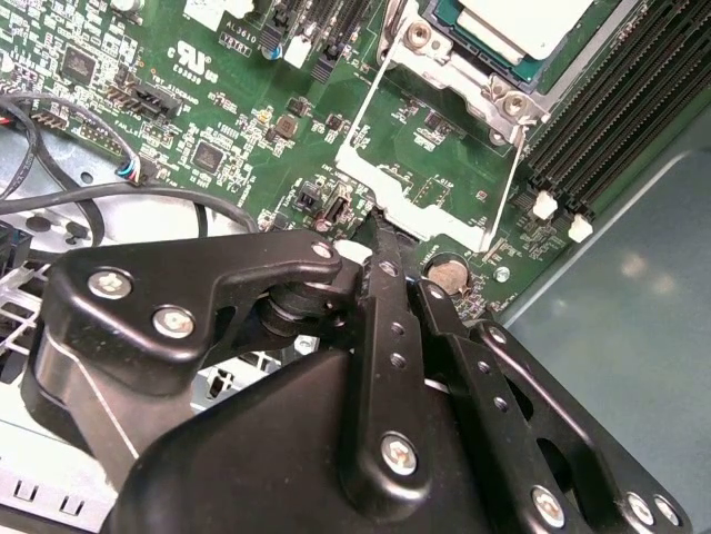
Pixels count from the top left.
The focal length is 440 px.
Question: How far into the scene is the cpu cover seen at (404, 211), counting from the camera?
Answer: About 197 millimetres.

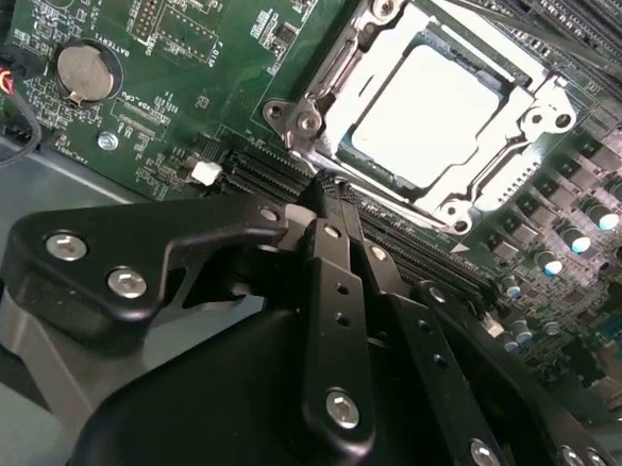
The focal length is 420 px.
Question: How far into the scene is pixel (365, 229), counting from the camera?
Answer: About 187 millimetres.

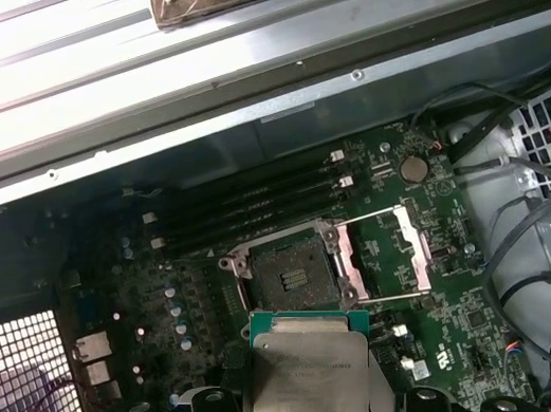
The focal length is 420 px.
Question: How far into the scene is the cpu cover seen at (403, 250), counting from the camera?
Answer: About 319 millimetres.

